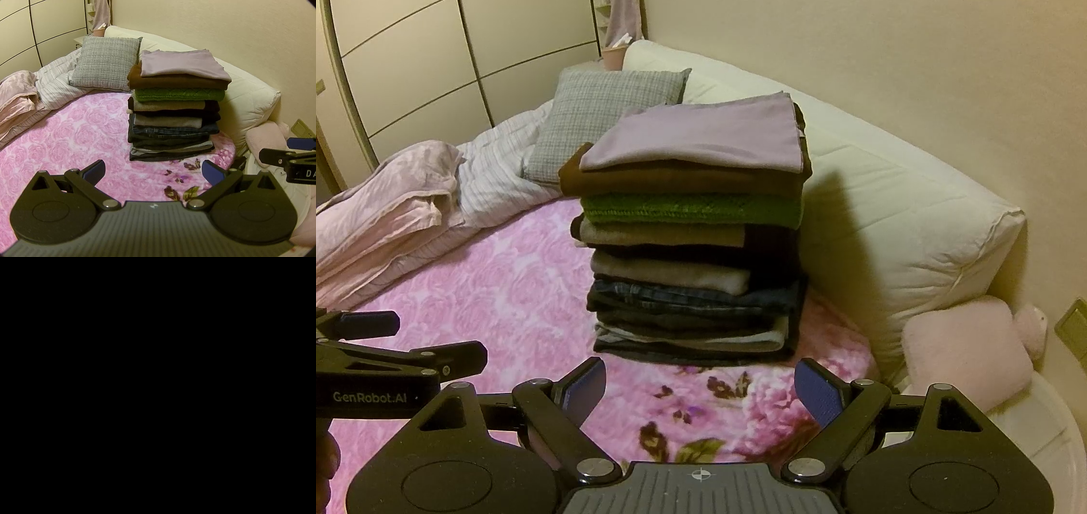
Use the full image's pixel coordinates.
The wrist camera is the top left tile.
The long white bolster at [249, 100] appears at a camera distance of 532 mm.
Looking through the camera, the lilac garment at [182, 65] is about 383 mm away.
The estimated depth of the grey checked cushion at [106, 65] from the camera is 776 mm.
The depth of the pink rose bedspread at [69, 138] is 629 mm.
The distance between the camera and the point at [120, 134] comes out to 656 mm.
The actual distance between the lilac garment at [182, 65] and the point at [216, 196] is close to 381 mm.
